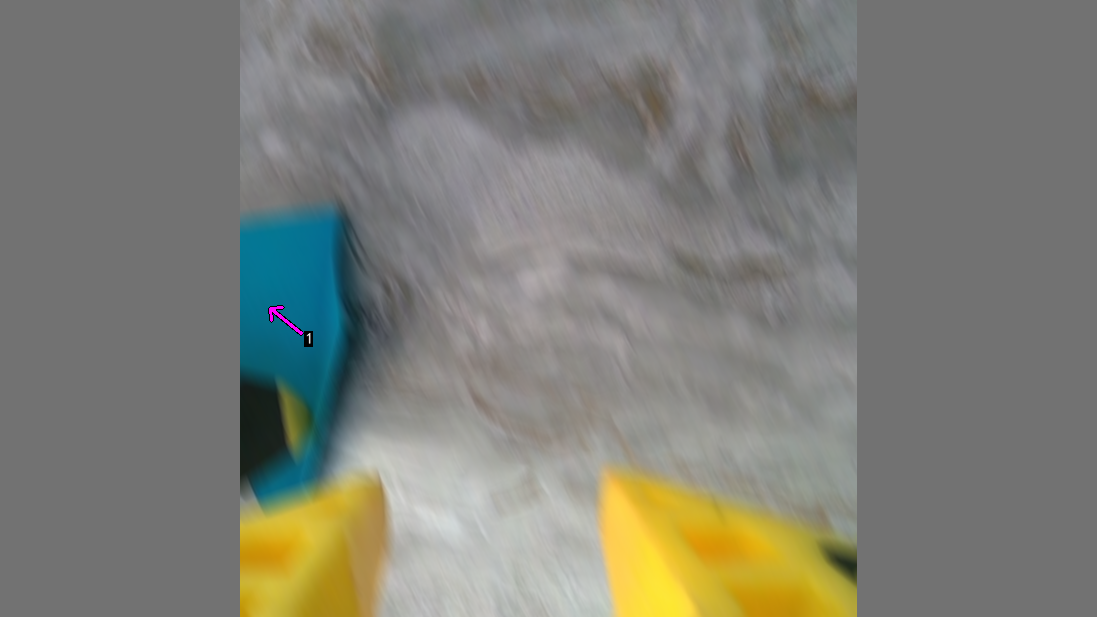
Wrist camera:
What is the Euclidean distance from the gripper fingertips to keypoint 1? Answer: About 0.228m.
